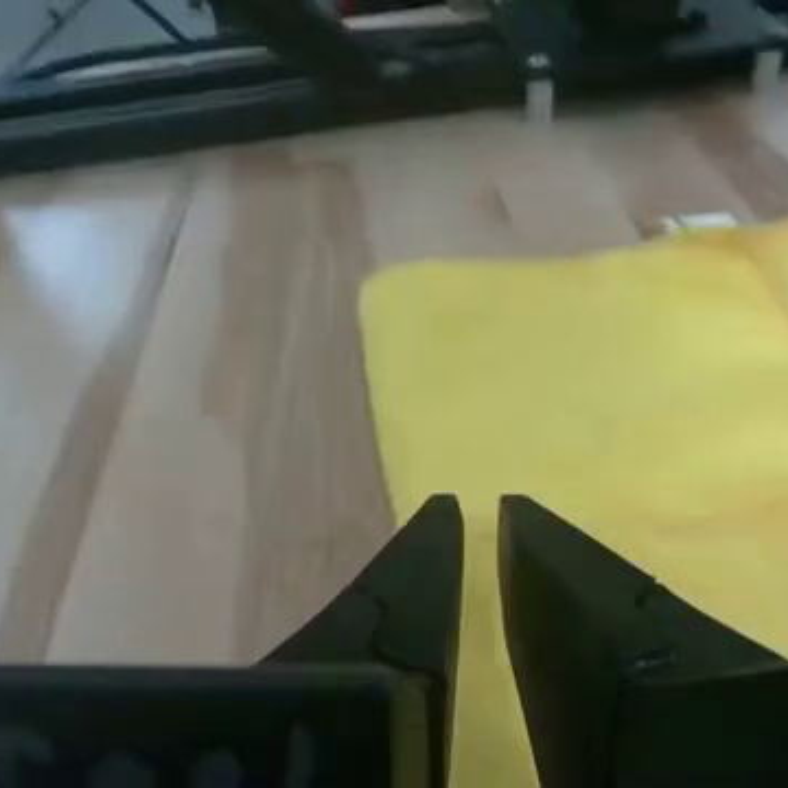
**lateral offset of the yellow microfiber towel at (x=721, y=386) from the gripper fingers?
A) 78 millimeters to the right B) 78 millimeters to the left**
A) 78 millimeters to the right

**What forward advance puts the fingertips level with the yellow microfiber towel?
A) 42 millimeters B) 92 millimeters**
B) 92 millimeters

